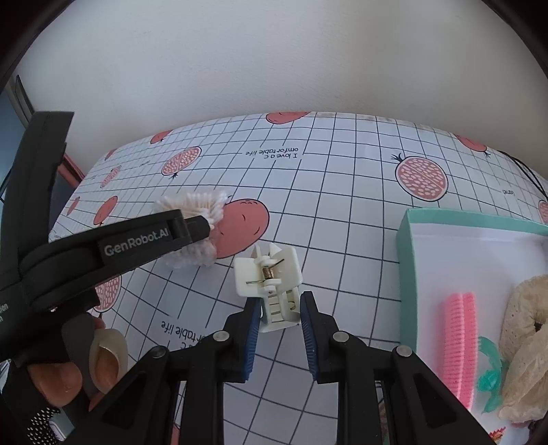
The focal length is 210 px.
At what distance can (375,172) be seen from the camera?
190mm

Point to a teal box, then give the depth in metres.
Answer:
(405, 274), 0.121 metres

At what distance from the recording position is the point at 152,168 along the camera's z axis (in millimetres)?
304

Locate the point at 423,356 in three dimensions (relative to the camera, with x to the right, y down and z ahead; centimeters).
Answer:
(9.6, 7.6, 9.9)

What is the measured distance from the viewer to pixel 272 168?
8.74 inches

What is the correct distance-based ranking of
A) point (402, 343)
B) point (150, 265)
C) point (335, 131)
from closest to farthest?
point (402, 343) → point (150, 265) → point (335, 131)

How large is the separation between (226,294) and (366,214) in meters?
0.13

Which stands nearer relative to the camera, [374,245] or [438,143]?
[374,245]

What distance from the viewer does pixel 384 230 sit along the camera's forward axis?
15.6 cm

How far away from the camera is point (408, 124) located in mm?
221

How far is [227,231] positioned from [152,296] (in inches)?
3.85

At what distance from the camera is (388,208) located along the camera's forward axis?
0.544 ft

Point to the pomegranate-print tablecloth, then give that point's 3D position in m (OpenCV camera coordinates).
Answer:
(342,205), at (0.057, -0.032, 0.178)

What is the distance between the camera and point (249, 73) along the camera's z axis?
29.0 cm

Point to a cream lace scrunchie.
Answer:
(527,342)

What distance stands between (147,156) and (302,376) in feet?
1.46

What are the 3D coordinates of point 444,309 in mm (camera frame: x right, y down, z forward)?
(119, 49, 110)

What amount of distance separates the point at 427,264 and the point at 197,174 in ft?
0.89

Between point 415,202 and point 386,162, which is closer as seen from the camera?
point 415,202

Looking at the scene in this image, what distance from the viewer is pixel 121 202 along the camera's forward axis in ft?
0.92

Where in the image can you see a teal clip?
(489,376)
